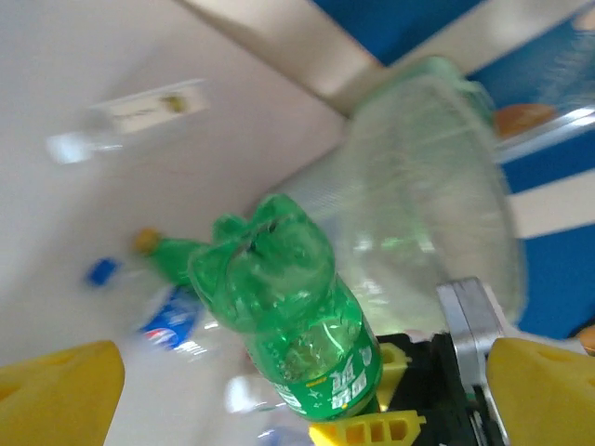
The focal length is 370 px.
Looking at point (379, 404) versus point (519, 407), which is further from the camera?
point (379, 404)

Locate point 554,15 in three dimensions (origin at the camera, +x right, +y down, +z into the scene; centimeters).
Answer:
(42.6, -34.4, 60.2)

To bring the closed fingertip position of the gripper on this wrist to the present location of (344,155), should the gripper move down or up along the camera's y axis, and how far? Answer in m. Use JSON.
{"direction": "up", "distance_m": 0.103}

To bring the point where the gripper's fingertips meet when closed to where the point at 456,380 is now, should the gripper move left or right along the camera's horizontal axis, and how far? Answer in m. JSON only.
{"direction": "right", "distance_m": 0.089}

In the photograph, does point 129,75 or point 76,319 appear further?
point 129,75

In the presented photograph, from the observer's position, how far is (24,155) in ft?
1.20

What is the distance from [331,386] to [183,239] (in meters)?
0.33

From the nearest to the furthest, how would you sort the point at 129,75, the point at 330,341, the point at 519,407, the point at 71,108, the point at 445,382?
1. the point at 519,407
2. the point at 330,341
3. the point at 445,382
4. the point at 71,108
5. the point at 129,75

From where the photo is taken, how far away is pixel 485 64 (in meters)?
0.70

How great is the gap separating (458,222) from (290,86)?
1.342 ft

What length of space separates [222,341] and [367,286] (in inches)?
8.67

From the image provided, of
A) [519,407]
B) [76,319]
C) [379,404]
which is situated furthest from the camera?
[76,319]

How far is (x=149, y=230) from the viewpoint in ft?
1.28

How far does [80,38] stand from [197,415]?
0.47 m

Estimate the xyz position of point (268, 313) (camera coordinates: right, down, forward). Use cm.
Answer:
(-1.2, 3.7, 14.7)

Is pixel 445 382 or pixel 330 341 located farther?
pixel 445 382

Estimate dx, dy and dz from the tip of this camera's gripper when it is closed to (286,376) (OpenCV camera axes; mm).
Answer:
(-7, 35, 72)

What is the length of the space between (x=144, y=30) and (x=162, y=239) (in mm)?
319

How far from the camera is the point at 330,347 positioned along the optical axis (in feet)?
0.54

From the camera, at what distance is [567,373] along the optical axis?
0.07 metres

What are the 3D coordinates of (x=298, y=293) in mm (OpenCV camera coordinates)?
(0, 28, 147)

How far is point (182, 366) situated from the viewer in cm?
40.9

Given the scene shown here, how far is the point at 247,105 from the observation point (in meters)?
0.61

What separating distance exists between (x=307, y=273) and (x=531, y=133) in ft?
3.03

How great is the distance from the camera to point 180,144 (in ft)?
1.63

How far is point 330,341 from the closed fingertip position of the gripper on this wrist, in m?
0.07

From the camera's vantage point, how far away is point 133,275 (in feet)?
1.32
